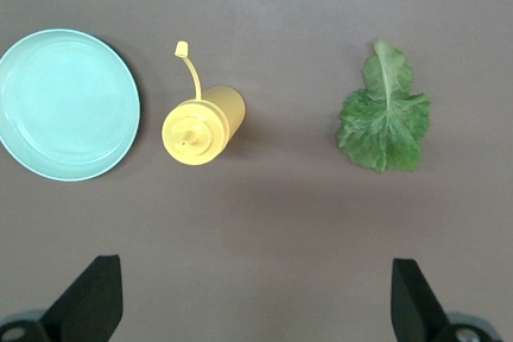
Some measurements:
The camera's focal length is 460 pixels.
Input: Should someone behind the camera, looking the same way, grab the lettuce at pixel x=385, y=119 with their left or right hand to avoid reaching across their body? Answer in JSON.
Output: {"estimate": "right"}
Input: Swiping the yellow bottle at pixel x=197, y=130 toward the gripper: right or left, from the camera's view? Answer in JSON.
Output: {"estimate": "right"}
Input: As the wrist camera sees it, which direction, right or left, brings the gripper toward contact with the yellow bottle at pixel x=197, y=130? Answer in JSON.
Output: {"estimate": "left"}
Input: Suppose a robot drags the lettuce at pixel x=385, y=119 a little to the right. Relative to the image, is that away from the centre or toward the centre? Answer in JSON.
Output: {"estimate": "away from the centre"}
